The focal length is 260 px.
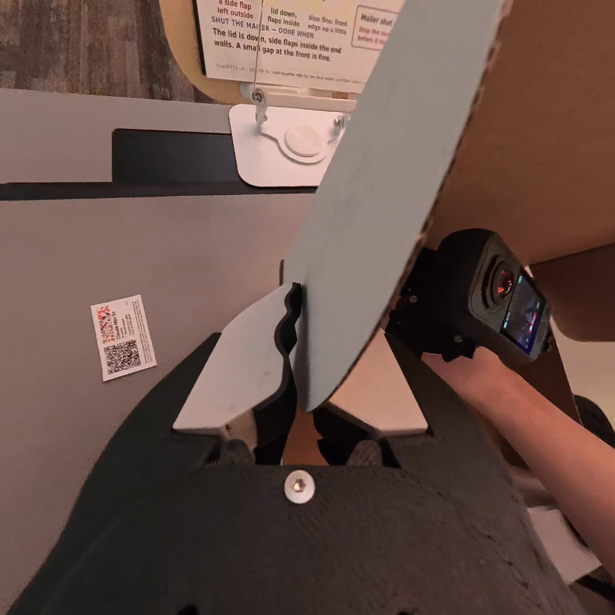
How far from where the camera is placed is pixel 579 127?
0.107 metres

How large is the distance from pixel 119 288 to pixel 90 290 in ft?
0.095

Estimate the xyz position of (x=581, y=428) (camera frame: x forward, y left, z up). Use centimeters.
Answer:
(20.0, -21.3, -9.4)

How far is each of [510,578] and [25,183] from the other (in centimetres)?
51.1

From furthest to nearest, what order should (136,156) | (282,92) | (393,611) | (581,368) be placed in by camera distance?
(581,368), (136,156), (282,92), (393,611)

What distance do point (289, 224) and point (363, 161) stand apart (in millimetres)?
307

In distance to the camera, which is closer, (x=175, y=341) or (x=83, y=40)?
(x=175, y=341)

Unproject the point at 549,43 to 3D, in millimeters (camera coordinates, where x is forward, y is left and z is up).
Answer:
(76, -71, 77)

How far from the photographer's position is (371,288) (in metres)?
0.066

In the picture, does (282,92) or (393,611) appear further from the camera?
(282,92)

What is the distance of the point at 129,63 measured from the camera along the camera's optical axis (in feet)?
4.295

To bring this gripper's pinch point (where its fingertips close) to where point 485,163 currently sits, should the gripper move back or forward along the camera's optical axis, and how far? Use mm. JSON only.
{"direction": "back", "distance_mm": 19}

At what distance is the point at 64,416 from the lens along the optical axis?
259 millimetres

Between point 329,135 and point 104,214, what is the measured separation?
368mm

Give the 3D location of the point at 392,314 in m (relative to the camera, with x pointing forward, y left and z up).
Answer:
(0.211, -0.069, -0.006)

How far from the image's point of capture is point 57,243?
0.306m

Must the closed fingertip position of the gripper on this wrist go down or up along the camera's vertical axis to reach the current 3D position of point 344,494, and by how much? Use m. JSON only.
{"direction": "down", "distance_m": 0.045}

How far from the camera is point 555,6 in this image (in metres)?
0.071

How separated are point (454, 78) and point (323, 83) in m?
0.292

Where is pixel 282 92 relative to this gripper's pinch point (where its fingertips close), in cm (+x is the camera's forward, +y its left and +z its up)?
(12.0, 2.5, 21.1)

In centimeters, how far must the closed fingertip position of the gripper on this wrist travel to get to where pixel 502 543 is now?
11.6

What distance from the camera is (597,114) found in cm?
10.2

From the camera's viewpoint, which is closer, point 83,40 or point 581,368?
point 581,368

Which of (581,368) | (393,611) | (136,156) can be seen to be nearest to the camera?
(393,611)

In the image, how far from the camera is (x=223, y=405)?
0.069 m

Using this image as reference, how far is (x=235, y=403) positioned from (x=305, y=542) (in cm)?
3.5

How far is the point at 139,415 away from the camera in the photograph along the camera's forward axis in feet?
0.220
